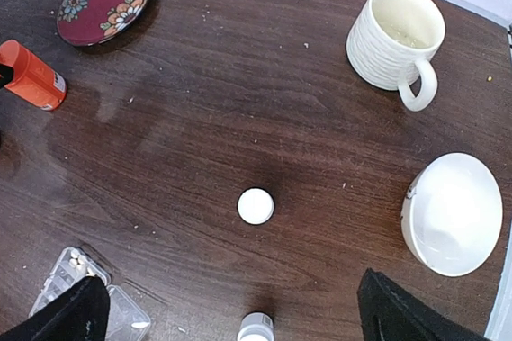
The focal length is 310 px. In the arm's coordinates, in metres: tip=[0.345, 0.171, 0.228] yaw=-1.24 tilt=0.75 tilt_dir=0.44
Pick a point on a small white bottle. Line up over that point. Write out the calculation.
Small white bottle: at (256, 328)
Going straight down, the gripper lands at: (254, 255)
Offset right in the picture ≈ 0.001 m
Offset up in the picture ≈ -0.067 m
Picture right, in the arm's axes = (cos(yaw), sin(yaw)) = (cos(-1.24), sin(-1.24)) = (0.325, -0.946)
Picture up, in the arm's axes = (-sin(yaw), cos(yaw)) = (0.946, 0.325)
Move = offset right · picture right + offset up · picture up = 0.001 · (0.325, -0.946) + (-0.067) · (0.946, 0.325) = (-0.063, -0.023) m
Goal = tip + move = (0.345, 0.171) + (-0.063, -0.023) = (0.282, 0.148) m
Distance to move = √((-0.063)² + (-0.023)²) = 0.067 m
Lined up before the move (within 0.02 m)? 0.067 ≥ 0.02, so no
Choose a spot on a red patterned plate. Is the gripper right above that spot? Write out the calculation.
Red patterned plate: at (107, 0)
Going straight down, the gripper lands at: (254, 255)
Offset right in the picture ≈ -0.204 m
Offset up in the picture ≈ 0.349 m
Picture right, in the arm's axes = (cos(yaw), sin(yaw)) = (cos(-1.24), sin(-1.24)) = (0.325, -0.946)
Picture up, in the arm's axes = (-sin(yaw), cos(yaw)) = (0.946, 0.325)
Move = offset right · picture right + offset up · picture up = -0.204 · (0.325, -0.946) + 0.349 · (0.946, 0.325) = (0.264, 0.306) m
Goal = tip + move = (0.345, 0.171) + (0.264, 0.306) = (0.609, 0.477) m
Distance to move = √(0.264² + 0.306²) = 0.404 m
Lined up (within 0.02 m)? 0.404 ≥ 0.02, so no
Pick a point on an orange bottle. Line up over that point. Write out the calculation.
Orange bottle: at (37, 82)
Going straight down, the gripper lands at: (254, 255)
Offset right in the picture ≈ -0.249 m
Offset up in the picture ≈ 0.187 m
Picture right, in the arm's axes = (cos(yaw), sin(yaw)) = (cos(-1.24), sin(-1.24)) = (0.325, -0.946)
Picture up, in the arm's axes = (-sin(yaw), cos(yaw)) = (0.946, 0.325)
Move = offset right · picture right + offset up · picture up = -0.249 · (0.325, -0.946) + 0.187 · (0.946, 0.325) = (0.096, 0.296) m
Goal = tip + move = (0.345, 0.171) + (0.096, 0.296) = (0.441, 0.467) m
Distance to move = √(0.096² + 0.296²) = 0.311 m
Lined up before the move (within 0.02 m)? 0.311 ≥ 0.02, so no
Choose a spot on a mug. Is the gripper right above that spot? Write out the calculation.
Mug: at (399, 28)
Going straight down, the gripper lands at: (254, 255)
Offset right in the picture ≈ 0.182 m
Offset up in the picture ≈ 0.232 m
Picture right, in the arm's axes = (cos(yaw), sin(yaw)) = (cos(-1.24), sin(-1.24)) = (0.325, -0.946)
Picture up, in the arm's axes = (-sin(yaw), cos(yaw)) = (0.946, 0.325)
Move = offset right · picture right + offset up · picture up = 0.182 · (0.325, -0.946) + 0.232 · (0.946, 0.325) = (0.279, -0.097) m
Goal = tip + move = (0.345, 0.171) + (0.279, -0.097) = (0.624, 0.074) m
Distance to move = √(0.279² + (-0.097)²) = 0.295 m
Lined up (within 0.02 m)? 0.295 ≥ 0.02, so no
